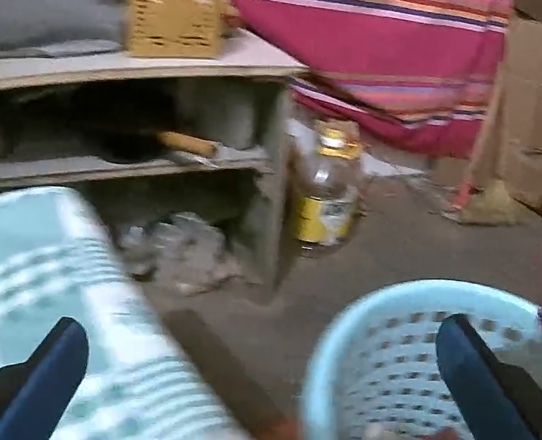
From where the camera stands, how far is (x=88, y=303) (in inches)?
11.71

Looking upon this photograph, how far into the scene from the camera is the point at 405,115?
1.308 metres

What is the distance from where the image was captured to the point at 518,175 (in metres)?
1.473

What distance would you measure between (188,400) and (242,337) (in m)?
0.693

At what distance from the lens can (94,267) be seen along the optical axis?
0.330 m

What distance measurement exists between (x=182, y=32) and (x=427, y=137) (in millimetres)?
1018

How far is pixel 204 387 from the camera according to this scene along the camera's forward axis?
0.258 metres

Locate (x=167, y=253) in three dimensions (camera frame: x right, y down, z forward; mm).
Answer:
(-224, 73, 928)

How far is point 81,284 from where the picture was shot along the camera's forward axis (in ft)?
1.024

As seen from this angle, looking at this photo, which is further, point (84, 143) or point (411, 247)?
point (411, 247)

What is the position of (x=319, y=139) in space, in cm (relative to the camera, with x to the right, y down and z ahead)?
(12.5, -20.6, 111.2)

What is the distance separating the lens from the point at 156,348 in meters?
0.275

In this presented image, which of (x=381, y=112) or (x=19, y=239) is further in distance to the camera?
(x=381, y=112)

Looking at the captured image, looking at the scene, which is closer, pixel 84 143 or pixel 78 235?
pixel 78 235

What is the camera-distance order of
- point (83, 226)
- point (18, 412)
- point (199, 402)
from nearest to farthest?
point (18, 412)
point (199, 402)
point (83, 226)

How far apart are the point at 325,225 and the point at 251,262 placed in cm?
22.8

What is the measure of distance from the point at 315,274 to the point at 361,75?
0.567 metres

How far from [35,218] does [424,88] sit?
121.9cm

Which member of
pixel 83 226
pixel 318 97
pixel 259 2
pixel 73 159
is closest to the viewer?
pixel 83 226

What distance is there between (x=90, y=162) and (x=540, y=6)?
1560 mm

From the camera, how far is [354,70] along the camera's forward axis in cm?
115.2

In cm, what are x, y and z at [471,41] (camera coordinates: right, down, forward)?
(65.7, -57.3, 123.2)

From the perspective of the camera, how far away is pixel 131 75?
0.621 meters
